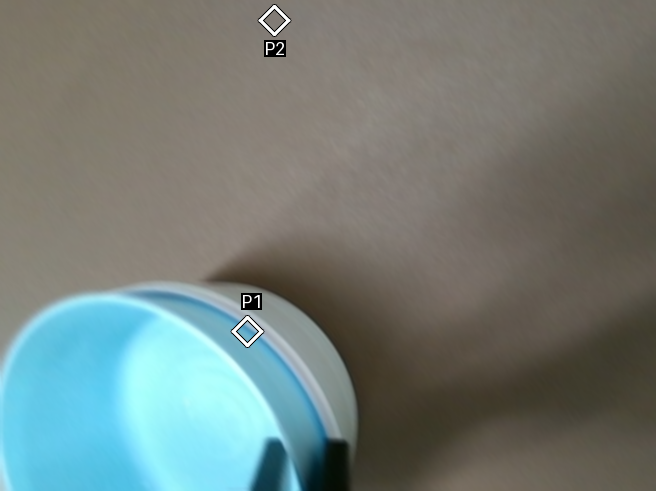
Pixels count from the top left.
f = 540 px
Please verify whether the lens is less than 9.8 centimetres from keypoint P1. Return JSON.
{"result": false}
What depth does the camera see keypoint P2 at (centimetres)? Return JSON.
{"result_cm": 19.7}
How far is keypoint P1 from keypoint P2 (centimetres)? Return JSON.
{"result_cm": 11.1}
